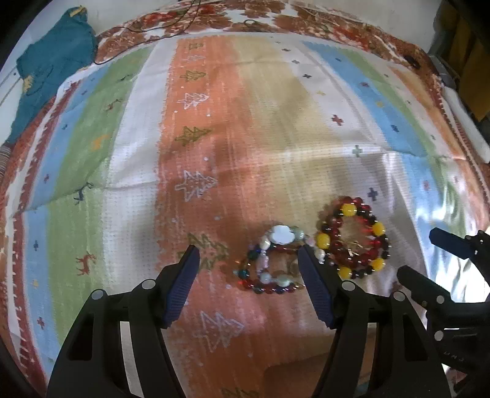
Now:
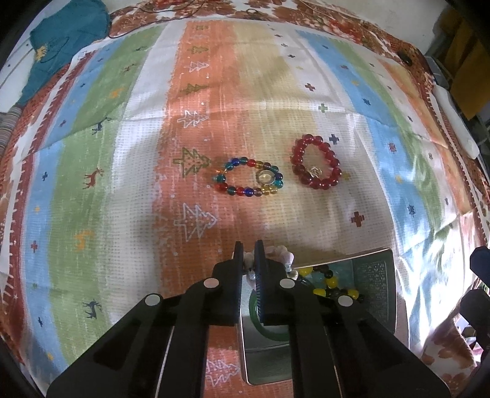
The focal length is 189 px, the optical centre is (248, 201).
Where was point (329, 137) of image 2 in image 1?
[368, 192]
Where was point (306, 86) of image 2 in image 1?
[333, 119]
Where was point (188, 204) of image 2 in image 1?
[206, 312]
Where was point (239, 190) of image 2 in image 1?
[268, 288]
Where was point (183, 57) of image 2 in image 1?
[176, 87]
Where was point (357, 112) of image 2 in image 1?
[392, 149]
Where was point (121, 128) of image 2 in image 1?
[105, 200]
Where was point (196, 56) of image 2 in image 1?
[191, 85]
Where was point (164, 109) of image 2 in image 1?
[156, 171]
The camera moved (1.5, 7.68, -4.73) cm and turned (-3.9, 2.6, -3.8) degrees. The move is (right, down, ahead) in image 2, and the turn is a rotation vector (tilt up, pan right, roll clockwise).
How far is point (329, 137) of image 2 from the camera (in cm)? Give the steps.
Same point in image 1: (368, 192)
Lens distortion: too large to triangulate
Depth by eye ≈ 23.6 cm
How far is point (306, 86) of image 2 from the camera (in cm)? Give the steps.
Same point in image 1: (333, 119)
Lens distortion: too large to triangulate
Depth by eye ≈ 26.6 cm
